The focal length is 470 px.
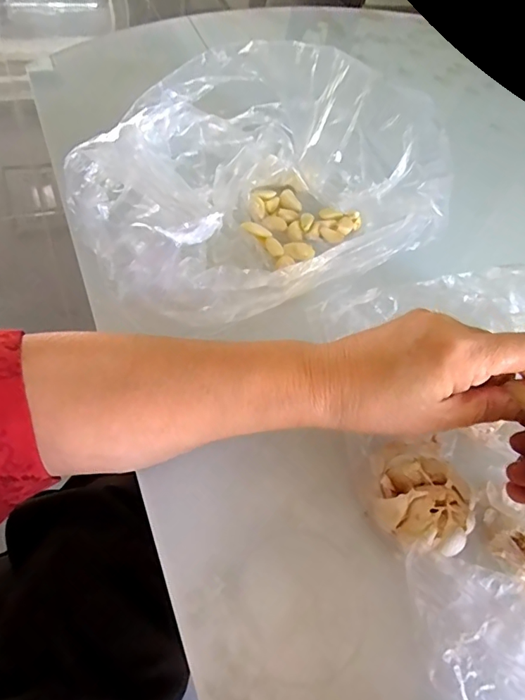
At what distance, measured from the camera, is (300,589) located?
0.250 m

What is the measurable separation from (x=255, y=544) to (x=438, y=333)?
150mm

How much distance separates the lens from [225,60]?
0.386 meters

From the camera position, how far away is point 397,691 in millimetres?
225

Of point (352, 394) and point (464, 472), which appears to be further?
point (464, 472)

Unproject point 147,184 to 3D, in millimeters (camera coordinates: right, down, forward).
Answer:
(-71, -103, 291)

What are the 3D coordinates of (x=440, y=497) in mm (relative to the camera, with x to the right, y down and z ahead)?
(95, 79, 249)

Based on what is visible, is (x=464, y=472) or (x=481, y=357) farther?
(x=464, y=472)

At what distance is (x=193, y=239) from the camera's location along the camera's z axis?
0.863 feet

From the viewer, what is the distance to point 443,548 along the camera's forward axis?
24.7 cm

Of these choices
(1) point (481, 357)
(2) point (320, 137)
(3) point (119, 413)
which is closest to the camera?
(1) point (481, 357)

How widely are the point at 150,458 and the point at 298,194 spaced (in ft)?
0.921

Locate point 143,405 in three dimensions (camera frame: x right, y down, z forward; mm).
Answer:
(-62, 29, 244)

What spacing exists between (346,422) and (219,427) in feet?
0.217

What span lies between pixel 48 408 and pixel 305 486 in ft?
0.496

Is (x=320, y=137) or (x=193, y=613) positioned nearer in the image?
(x=193, y=613)

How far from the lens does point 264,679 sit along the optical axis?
0.739ft

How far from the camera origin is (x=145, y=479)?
27.0 centimetres

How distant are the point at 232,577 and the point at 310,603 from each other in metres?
0.043

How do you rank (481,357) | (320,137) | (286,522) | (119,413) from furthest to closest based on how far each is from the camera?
(320,137) > (286,522) > (119,413) > (481,357)

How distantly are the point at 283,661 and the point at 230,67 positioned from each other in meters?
0.421

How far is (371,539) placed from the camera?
0.869 ft

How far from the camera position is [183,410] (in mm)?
242
